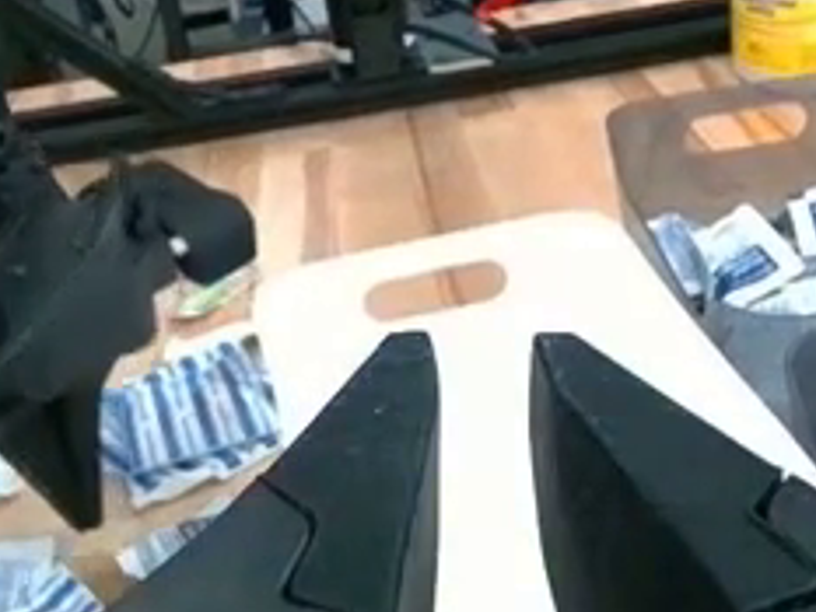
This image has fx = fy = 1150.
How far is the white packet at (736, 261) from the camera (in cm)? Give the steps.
True size ≈ 3.6 cm
Edge pixels: (707, 279), (783, 234)
Size in pixels = √((783 − 707)² + (279 − 234)²) = 88 px
Distance = focal length × true size / size in pixels = 1150 × 3.6 / 88 = 47.0 cm
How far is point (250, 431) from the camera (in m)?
0.467
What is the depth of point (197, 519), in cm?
42.4
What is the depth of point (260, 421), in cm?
47.0
